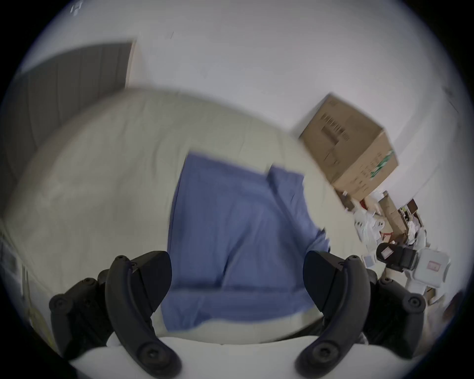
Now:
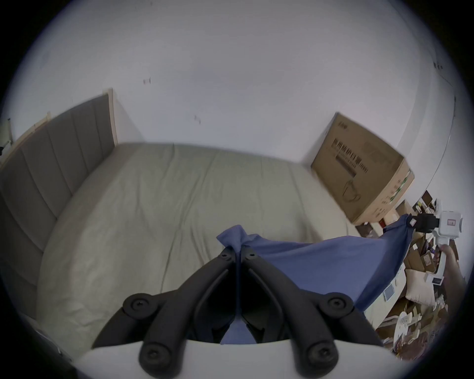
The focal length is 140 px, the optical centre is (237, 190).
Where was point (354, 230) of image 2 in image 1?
[333, 193]
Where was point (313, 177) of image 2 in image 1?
[298, 142]
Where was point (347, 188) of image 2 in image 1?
[329, 154]
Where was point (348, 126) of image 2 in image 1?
[337, 104]
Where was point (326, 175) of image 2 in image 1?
[312, 144]
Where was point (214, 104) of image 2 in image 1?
[220, 63]
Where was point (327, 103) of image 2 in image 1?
[321, 82]
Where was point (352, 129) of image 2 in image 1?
[340, 107]
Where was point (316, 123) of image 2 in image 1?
[308, 97]
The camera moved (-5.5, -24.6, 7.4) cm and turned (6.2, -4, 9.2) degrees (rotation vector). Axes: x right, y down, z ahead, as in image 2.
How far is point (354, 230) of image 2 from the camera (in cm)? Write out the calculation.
Same point in image 1: (333, 193)
Lens distortion: too large to triangulate
Estimated depth ~ 59.7 cm
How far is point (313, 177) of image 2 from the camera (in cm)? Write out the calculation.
Same point in image 1: (298, 142)
Lens distortion: too large to triangulate
Estimated depth ~ 90.9 cm
